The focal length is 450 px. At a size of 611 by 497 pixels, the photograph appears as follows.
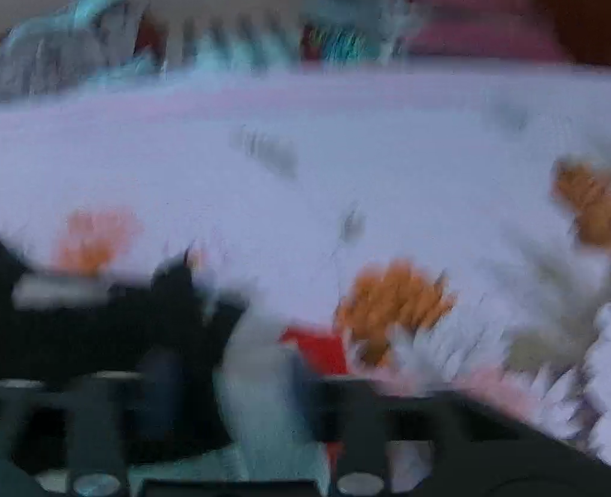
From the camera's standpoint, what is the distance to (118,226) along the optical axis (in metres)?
0.250

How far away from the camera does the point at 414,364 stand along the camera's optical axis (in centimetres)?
19.3

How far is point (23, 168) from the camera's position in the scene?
29.0 cm

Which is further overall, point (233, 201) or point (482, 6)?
point (482, 6)

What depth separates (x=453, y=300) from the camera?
0.220 m

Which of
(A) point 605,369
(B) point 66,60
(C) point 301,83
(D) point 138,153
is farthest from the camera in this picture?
(B) point 66,60

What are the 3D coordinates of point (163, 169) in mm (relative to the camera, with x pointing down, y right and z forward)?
(-55, -96, 290)

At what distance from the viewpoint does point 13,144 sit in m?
0.317

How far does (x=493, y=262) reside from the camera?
23.9 cm

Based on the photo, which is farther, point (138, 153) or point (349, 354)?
point (138, 153)

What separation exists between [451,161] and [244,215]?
0.155m

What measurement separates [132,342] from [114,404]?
0.112 meters

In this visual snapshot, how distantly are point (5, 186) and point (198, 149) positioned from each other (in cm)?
15.1

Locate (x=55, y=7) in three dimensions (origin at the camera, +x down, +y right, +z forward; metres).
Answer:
(-0.926, -0.900, 1.307)

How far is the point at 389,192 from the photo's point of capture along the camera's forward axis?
279mm

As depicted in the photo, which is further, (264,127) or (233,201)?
(264,127)

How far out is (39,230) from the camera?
0.244 m

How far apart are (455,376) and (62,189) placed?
0.268m

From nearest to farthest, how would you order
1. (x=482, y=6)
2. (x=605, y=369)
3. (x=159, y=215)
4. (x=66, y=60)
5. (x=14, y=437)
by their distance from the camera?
(x=14, y=437) → (x=605, y=369) → (x=159, y=215) → (x=482, y=6) → (x=66, y=60)

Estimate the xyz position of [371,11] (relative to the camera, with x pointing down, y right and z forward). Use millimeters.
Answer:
(-542, 169, 924)

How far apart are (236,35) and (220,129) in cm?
122.2

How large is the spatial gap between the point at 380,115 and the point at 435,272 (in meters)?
0.165

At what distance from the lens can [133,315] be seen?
0.193 meters
